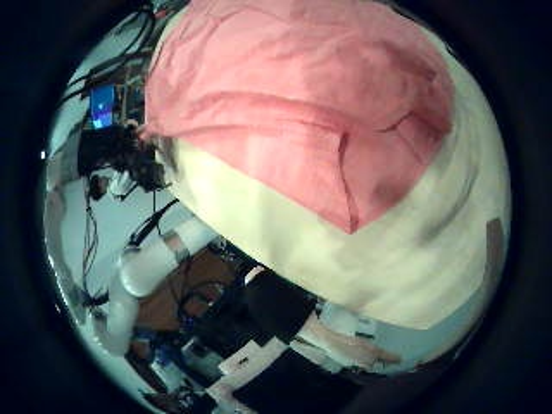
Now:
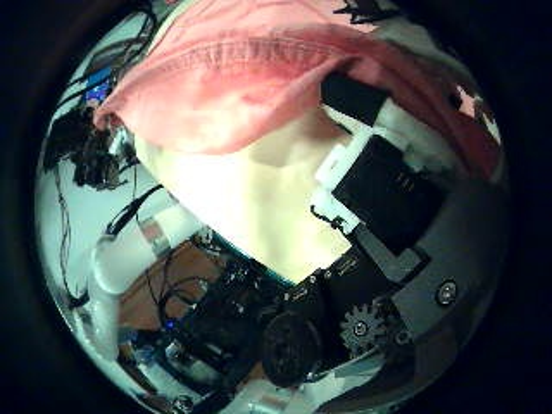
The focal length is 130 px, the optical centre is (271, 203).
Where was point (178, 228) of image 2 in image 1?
[196, 238]
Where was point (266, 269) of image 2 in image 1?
[271, 271]
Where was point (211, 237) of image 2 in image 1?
[225, 244]
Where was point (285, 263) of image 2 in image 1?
[284, 264]
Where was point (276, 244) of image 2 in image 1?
[277, 250]
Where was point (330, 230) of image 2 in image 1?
[316, 239]
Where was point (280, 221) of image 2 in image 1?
[277, 232]
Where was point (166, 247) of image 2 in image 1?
[186, 254]
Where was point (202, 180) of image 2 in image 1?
[214, 199]
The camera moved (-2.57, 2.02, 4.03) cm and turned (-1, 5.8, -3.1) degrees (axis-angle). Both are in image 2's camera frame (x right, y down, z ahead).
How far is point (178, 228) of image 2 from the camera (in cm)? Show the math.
Match in image 1: (196, 238)
Lens distortion: too large to triangulate
Depth by eye: about 26.5 cm
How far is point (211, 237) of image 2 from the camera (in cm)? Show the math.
Match in image 1: (225, 244)
Lens distortion: small
Corrected for the turn = (225, 244) rotated by (1, -5.8, 3.1) degrees = (208, 240)
Shift in x = 208 - 211 = -3 px, too small to triangulate
Depth by eye: about 37.4 cm
